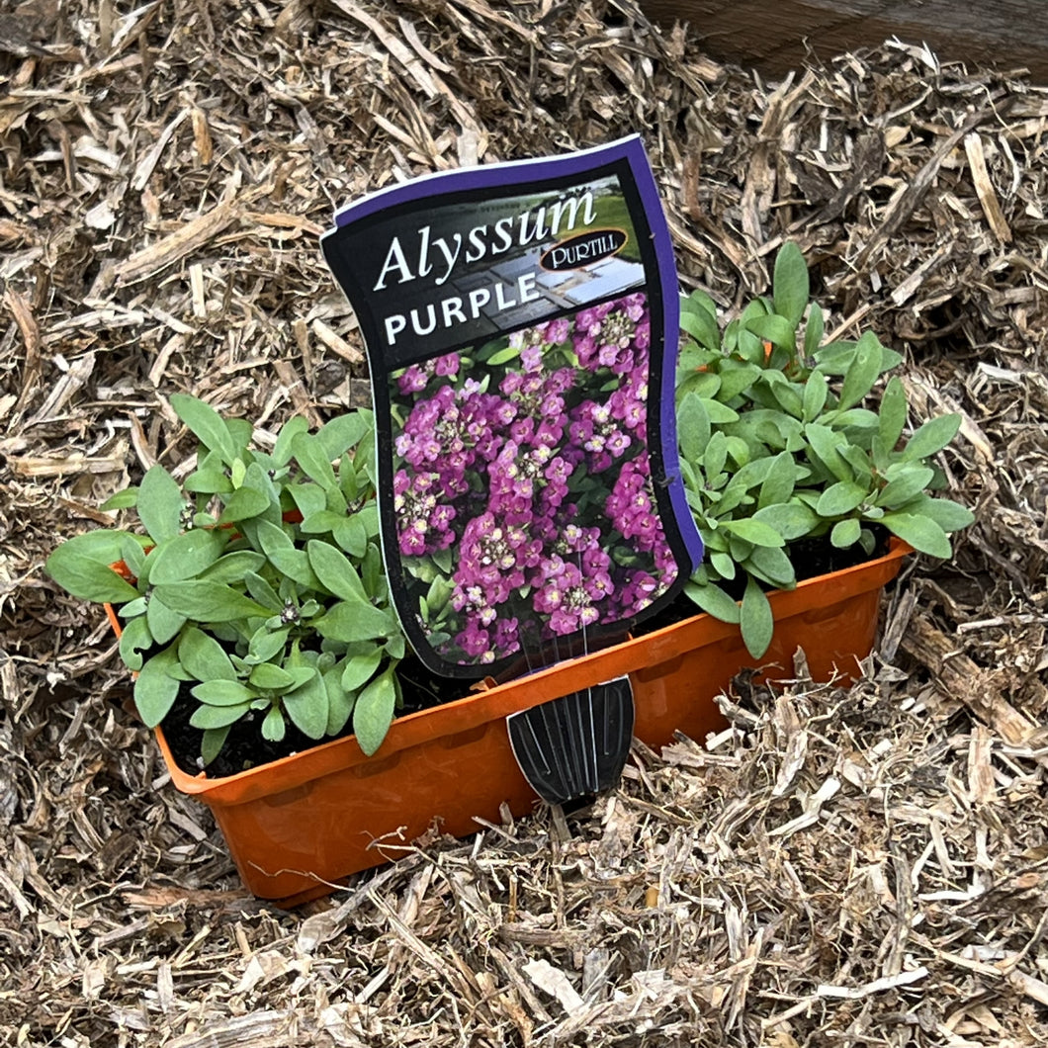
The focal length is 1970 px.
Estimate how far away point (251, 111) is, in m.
0.477
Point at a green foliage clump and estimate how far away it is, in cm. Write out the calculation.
Position in the image: (796, 448)
Opposite edges: (764, 652), (780, 249)
Span in the image = √((780 − 764)² + (652 − 249)²) = 403 px
Real span ≈ 8.4 cm
Distance from the camera = focal length × real span / span in the image = 1970 × 8.4 / 403 = 41.1 cm
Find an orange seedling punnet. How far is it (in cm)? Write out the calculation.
Position in the image: (475, 753)
Opposite edges: (229, 841), (896, 571)
Span in the image = √((896 − 229)² + (841 − 571)²) = 720 px
Real span ≈ 14.5 cm
Distance from the camera = focal length × real span / span in the image = 1970 × 14.5 / 720 = 39.7 cm
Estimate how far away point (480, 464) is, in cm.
37.1
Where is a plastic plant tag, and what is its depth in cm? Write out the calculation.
Position in the image: (523, 401)
Opposite edges: (506, 167), (536, 665)
Span in the image = √((536 − 506)² + (665 − 167)²) = 499 px
Real span ≈ 9.3 cm
Distance from the camera = focal length × real span / span in the image = 1970 × 9.3 / 499 = 36.7 cm
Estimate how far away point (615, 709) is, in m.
0.399
